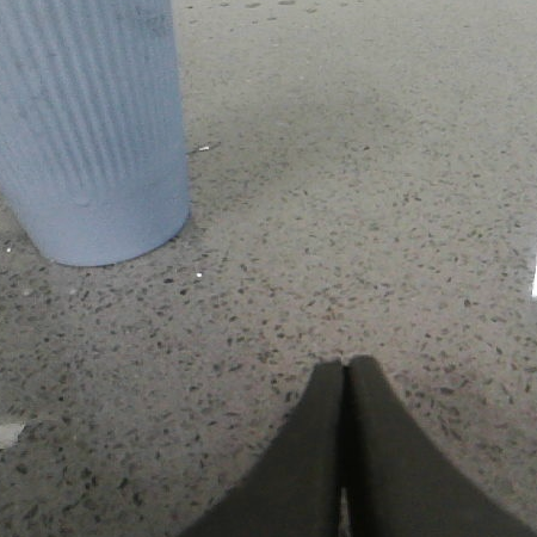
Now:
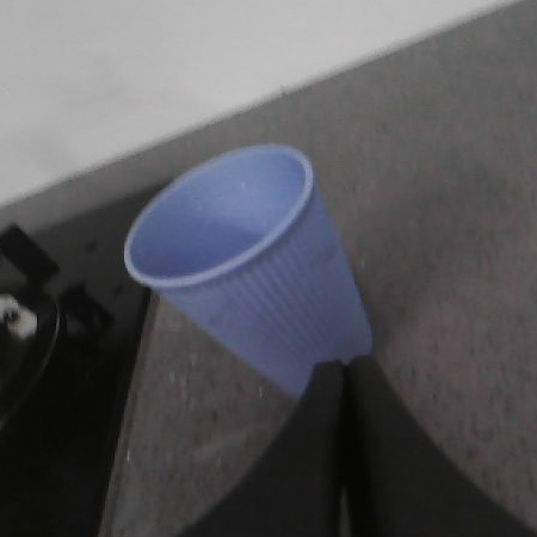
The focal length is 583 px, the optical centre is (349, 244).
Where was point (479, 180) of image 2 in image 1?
[367, 101]
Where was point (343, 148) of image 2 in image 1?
[227, 49]
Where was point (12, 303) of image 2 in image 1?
out of view
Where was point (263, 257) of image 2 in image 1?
out of view
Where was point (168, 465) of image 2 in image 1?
out of view
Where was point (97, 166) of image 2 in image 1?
out of view
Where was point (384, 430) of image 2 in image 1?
on the gripper
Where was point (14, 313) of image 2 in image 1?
out of view
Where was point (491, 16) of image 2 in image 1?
out of view
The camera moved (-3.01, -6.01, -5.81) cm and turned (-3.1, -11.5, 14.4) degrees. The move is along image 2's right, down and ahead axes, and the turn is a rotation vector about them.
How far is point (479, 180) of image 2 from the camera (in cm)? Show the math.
Match in image 1: (367, 101)
Lens distortion: small
Corrected for the turn = (367, 101) rotated by (3.1, 11.5, -14.4) degrees = (444, 49)
Parallax in y = 49 - 180 = -131 px
Pixels from centre = 49 - 244 = -195 px
Depth = (focal length * move down - pixels from centre * move ahead) / parallax = (583 * (-6.01) - (-195) * (-5.81)) / (-131) = (-3503.83 - 1132.95) / (-131) = -4636.78 / (-131) = 35.4 cm
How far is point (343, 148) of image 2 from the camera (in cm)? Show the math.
Match in image 1: (227, 49)
Lens distortion: small
Corrected for the turn = (227, 49) rotated by (3.1, 11.5, -14.4) degrees = (296, 42)
Parallax in y = 42 - 148 = -106 px
Pixels from centre = 42 - 244 = -202 px
Depth = (focal length * move down - pixels from centre * move ahead) / parallax = (583 * (-6.01) - (-202) * (-5.81)) / (-106) = (-3503.83 - 1173.62) / (-106) = -4677.45 / (-106) = 44.1 cm
